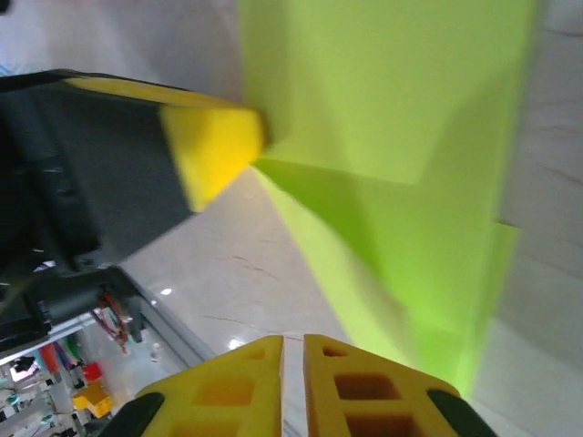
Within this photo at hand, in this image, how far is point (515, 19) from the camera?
7.0 centimetres

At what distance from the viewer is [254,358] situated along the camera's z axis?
78 millimetres

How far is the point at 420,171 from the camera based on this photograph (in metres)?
0.094

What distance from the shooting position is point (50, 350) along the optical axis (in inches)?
34.21

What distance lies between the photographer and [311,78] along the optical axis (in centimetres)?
11.1

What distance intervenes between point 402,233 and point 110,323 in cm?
41.0

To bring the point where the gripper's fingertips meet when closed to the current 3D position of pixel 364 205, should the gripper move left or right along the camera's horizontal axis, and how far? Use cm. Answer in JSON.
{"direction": "right", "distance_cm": 2.2}

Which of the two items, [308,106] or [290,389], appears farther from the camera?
[290,389]

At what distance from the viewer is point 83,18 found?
233mm

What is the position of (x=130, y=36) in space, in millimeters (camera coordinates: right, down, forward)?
(-85, -99, 192)

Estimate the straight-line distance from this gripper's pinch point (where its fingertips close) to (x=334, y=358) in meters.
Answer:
0.020

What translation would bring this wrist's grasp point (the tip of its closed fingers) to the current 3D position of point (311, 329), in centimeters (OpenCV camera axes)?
(0.9, 1.1, 5.8)

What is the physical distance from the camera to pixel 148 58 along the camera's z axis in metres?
0.185

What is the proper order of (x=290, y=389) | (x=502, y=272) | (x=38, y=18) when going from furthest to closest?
(x=38, y=18)
(x=290, y=389)
(x=502, y=272)

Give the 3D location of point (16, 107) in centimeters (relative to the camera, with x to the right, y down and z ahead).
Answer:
(-7.7, -3.2, 10.1)

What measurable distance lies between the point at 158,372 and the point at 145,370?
0.057 m

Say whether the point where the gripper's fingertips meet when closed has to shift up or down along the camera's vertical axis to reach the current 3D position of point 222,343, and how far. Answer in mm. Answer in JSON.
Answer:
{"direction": "down", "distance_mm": 43}

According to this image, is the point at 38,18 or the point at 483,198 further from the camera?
the point at 38,18

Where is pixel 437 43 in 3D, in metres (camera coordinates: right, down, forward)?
(0.034, -0.040, 0.081)

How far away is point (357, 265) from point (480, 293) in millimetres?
39

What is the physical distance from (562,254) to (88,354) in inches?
36.14

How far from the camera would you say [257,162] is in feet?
0.473

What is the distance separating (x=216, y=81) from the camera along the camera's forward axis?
0.483 feet

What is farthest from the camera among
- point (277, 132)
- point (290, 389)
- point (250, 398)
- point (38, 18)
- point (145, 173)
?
point (38, 18)

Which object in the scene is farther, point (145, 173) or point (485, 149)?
point (145, 173)

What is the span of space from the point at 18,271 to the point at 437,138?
13.2 centimetres
